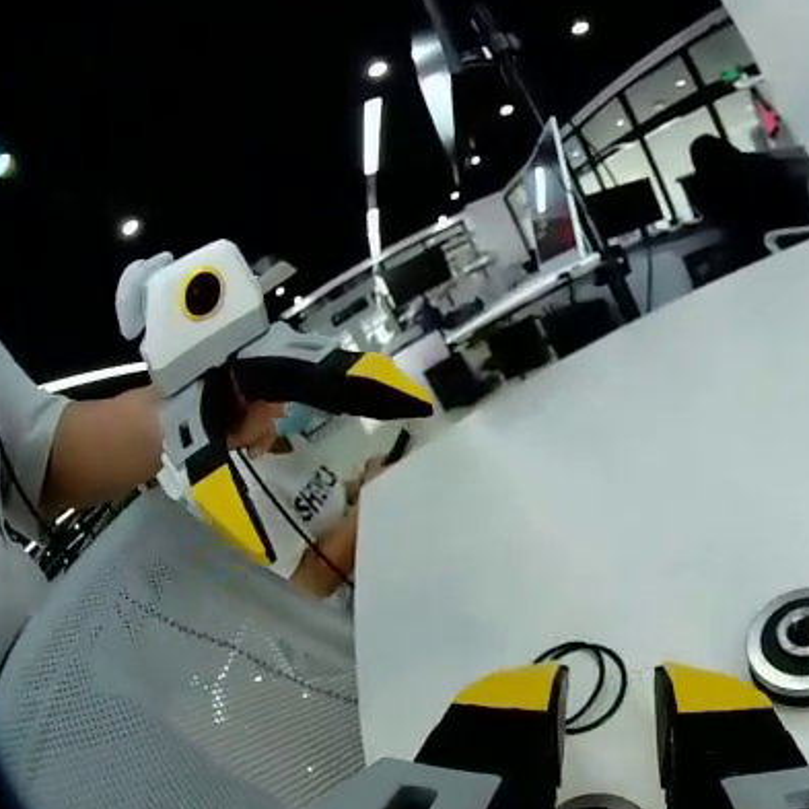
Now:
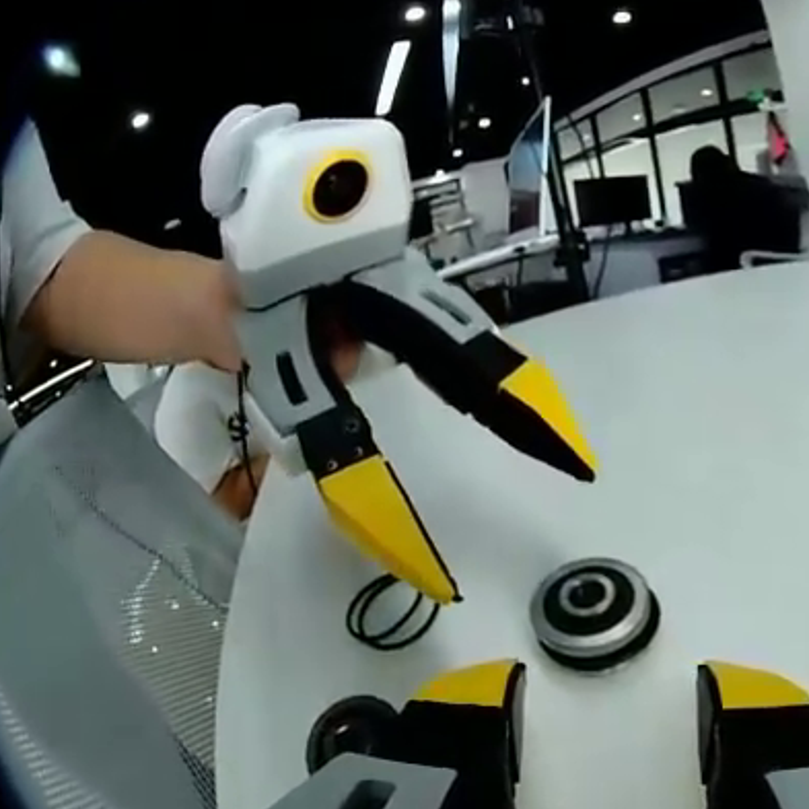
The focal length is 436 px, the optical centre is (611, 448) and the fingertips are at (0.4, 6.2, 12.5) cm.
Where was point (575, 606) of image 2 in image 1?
[792, 644]
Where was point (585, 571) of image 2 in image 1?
[791, 606]
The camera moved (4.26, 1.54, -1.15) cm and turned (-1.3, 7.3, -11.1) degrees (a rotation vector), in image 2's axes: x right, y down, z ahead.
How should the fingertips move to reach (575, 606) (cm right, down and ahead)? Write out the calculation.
Same point in image 1: (792, 644)
Lens distortion: too large to triangulate
Estimated depth ≈ 13.7 cm
Right of the camera ≈ -1.2 cm
Down from the camera ≈ 5.2 cm
Offset = (right, down, depth) - fingertips = (-1.2, 5.2, 13.7) - (0.4, 6.2, 12.5) = (-1.6, -1.0, 1.2) cm
Is that point where the fingertips would close? maybe
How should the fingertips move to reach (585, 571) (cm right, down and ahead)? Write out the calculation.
Same point in image 1: (791, 606)
Lens distortion: too large to triangulate
Estimated depth ≈ 15.2 cm
Right of the camera = (x - centre x) · depth / focal length = (585 - 611) · 15.2 / 436 = -0.9 cm
Down from the camera = (y - centre y) · depth / focal length = (571 - 448) · 15.2 / 436 = 4.3 cm
Offset = (right, down, depth) - fingertips = (-0.9, 4.3, 15.2) - (0.4, 6.2, 12.5) = (-1.3, -1.9, 2.7) cm
Is that point where the fingertips would close? no
